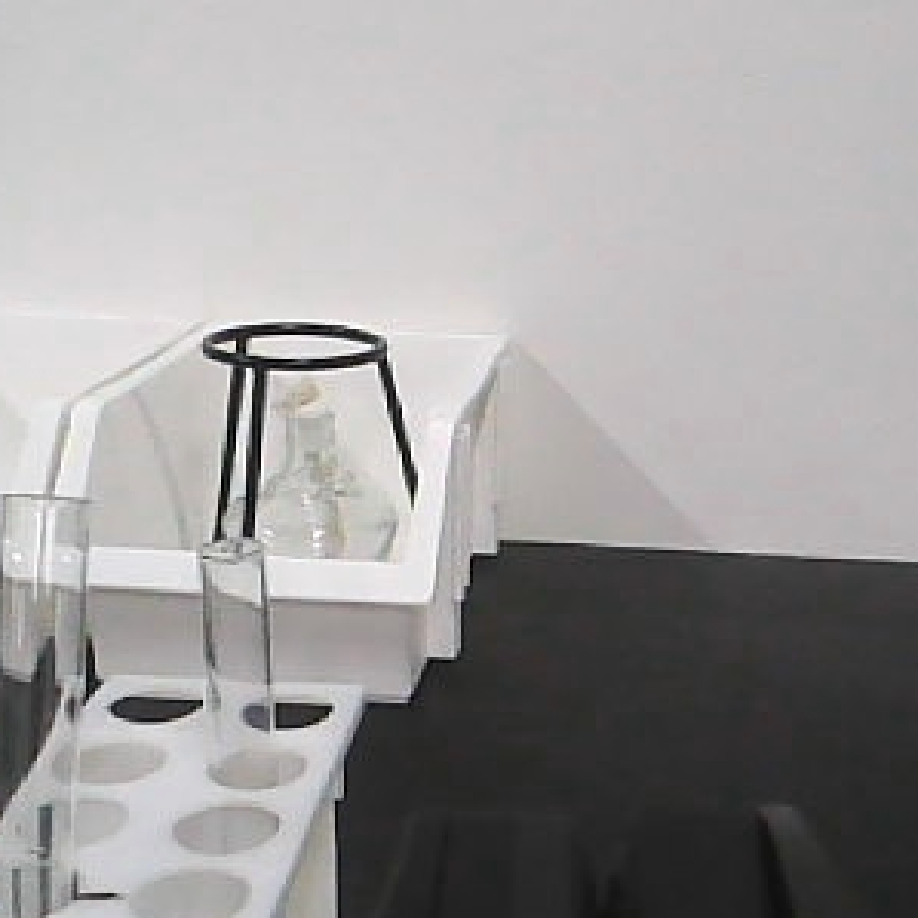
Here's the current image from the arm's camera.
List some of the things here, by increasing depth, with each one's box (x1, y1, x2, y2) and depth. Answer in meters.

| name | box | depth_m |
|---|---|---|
| clear glass tube | [200, 537, 273, 761] | 0.356 |
| white plastic bin | [58, 332, 504, 700] | 0.679 |
| clear glass flask | [221, 378, 399, 559] | 0.692 |
| black ring stand | [200, 322, 418, 540] | 0.696 |

